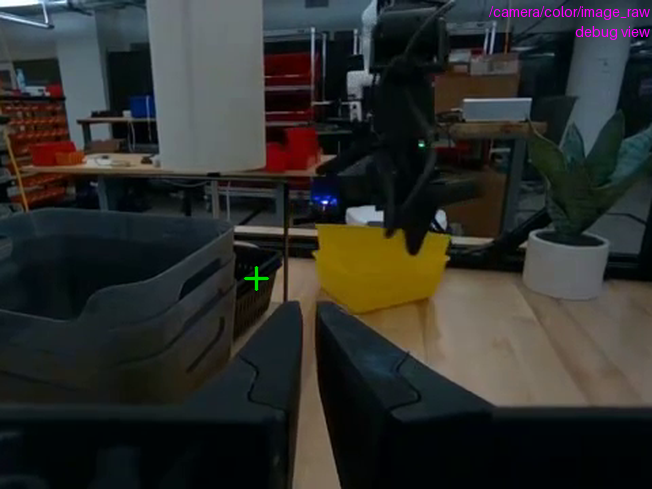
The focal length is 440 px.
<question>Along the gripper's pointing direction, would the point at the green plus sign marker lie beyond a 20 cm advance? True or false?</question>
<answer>True.</answer>
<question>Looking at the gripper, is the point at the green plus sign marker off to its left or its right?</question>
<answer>left</answer>
